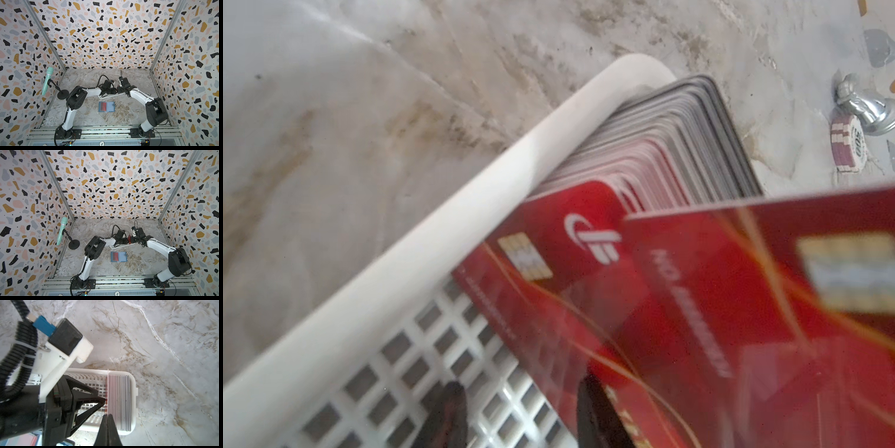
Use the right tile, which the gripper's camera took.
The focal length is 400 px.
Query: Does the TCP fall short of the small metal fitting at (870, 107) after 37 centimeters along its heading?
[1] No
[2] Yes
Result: [1]
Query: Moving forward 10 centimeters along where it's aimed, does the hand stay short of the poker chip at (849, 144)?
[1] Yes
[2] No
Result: [1]
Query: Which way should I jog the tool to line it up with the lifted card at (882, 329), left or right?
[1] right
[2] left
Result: [1]
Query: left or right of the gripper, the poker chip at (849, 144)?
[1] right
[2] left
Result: [1]
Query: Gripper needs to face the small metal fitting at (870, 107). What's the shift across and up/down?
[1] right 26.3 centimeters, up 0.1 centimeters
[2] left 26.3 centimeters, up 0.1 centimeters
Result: [1]
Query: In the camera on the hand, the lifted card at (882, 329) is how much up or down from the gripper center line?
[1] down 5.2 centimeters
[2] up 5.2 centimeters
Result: [2]
